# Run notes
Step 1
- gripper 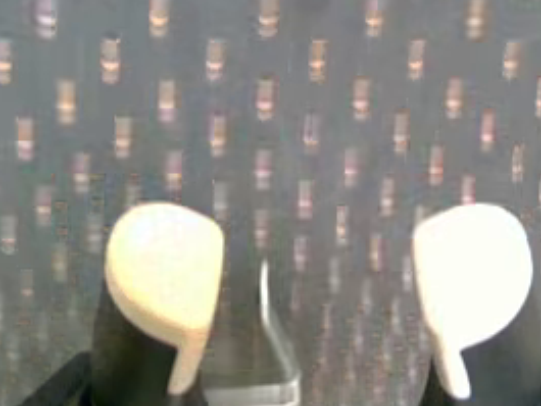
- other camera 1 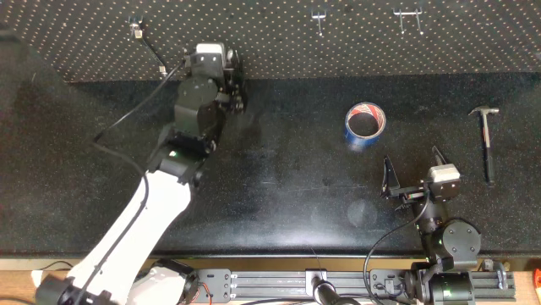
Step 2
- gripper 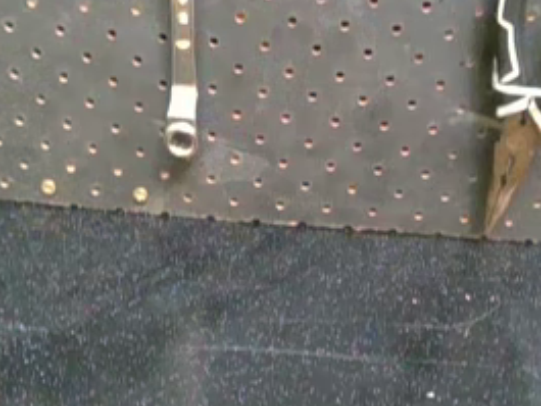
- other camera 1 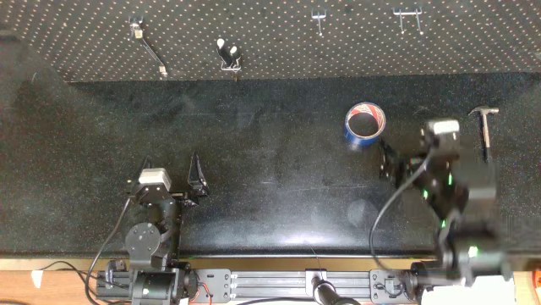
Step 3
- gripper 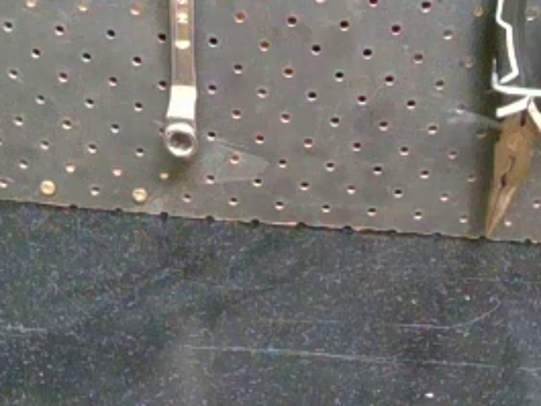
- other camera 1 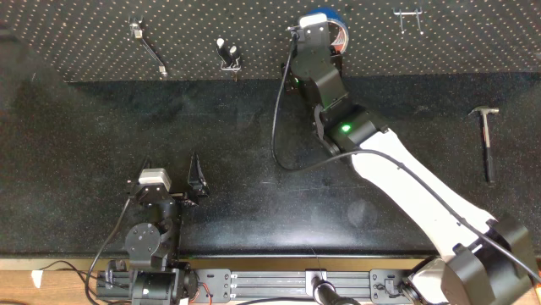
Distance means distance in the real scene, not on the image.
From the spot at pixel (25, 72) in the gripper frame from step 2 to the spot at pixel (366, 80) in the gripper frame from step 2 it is 0.18 m.
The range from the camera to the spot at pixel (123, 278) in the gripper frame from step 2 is 0.34 m.
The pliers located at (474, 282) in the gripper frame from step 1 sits 0.07 m from the camera.
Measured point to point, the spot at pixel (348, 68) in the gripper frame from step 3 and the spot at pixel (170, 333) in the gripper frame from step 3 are 0.16 m apart.
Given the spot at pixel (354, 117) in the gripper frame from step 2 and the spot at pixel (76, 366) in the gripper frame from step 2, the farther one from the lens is the spot at pixel (354, 117) in the gripper frame from step 2.
